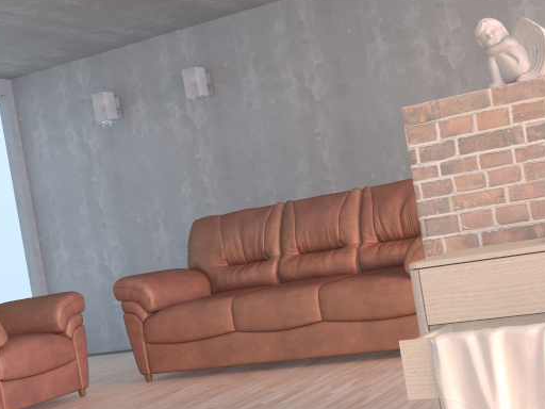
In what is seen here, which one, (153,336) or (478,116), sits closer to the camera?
(478,116)

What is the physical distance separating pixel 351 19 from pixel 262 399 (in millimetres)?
3390

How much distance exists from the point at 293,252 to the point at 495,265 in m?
3.72

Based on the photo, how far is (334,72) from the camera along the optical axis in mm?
6924

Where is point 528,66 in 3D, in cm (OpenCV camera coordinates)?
(74, -40, 272)

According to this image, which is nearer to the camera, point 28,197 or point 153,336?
point 153,336

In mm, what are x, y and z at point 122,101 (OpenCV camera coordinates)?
(-1216, -832, 7823)

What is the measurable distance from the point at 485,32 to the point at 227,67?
4706 mm

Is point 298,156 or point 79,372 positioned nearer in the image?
point 79,372

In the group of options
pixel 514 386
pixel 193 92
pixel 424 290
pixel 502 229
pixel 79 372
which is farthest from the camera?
pixel 193 92

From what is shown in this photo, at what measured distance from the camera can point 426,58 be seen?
6.59 metres

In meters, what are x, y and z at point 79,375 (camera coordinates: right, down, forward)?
(-1.13, 1.00, 5.53)

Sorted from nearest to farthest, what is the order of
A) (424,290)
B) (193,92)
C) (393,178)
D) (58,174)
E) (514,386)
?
(514,386) < (424,290) < (393,178) < (193,92) < (58,174)

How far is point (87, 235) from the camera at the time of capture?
8065 millimetres

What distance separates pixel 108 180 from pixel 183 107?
0.96m

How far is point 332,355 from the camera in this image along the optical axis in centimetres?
510

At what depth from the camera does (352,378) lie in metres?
4.54

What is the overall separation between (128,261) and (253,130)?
1.60 metres

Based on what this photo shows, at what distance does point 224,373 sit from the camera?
218 inches

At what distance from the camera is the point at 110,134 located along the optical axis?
311 inches

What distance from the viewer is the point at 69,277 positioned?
26.8ft

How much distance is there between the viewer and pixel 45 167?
8.24m

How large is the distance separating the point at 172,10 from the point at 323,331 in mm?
2913
